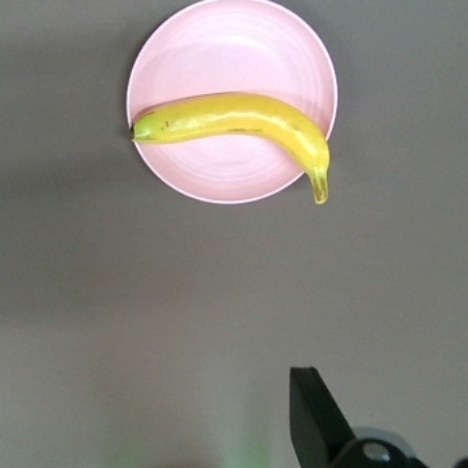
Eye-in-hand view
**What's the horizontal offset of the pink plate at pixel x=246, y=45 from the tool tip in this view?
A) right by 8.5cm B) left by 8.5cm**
A

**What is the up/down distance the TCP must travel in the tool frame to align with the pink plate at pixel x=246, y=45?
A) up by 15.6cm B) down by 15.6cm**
A

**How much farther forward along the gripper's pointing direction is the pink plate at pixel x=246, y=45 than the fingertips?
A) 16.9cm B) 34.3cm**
B

